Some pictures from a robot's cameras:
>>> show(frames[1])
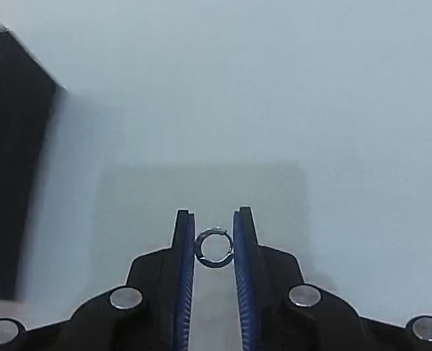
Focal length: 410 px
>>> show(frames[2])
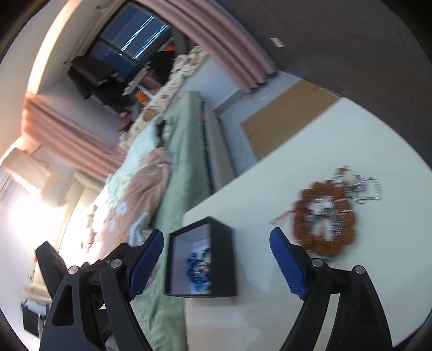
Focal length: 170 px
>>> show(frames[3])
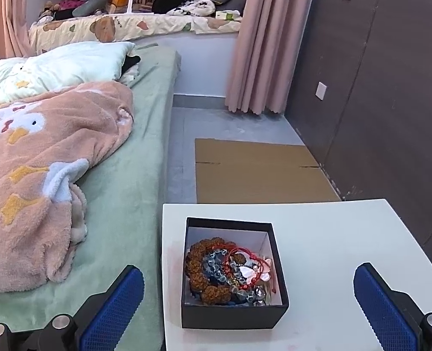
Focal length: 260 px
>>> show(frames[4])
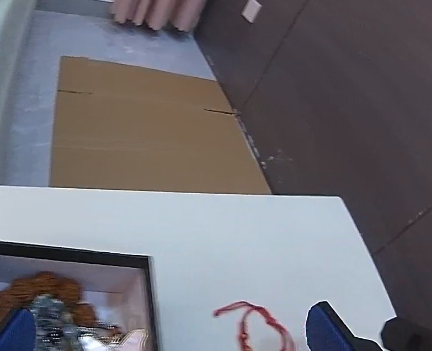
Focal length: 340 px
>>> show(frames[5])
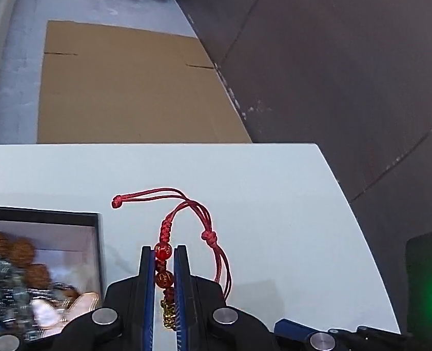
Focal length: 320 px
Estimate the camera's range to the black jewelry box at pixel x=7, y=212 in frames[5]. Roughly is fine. approximately 149 millimeters
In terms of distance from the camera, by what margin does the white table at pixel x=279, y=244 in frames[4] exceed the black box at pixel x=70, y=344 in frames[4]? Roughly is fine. approximately 177 millimeters
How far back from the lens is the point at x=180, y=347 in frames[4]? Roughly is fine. approximately 229 millimeters
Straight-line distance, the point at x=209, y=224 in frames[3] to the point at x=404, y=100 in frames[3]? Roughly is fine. approximately 910 millimeters
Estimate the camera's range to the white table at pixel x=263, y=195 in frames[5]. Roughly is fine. approximately 323 millimeters
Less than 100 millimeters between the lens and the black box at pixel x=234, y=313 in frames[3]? no
